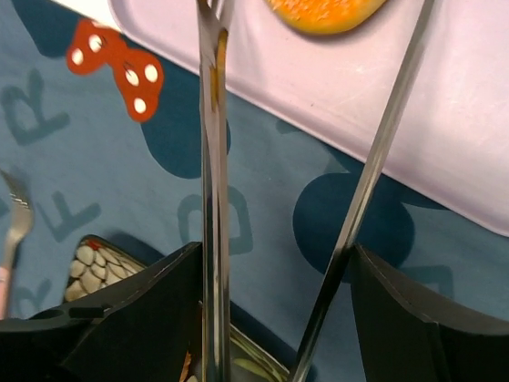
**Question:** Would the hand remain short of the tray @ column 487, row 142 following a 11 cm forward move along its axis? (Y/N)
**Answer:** N

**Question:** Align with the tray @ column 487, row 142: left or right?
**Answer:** right

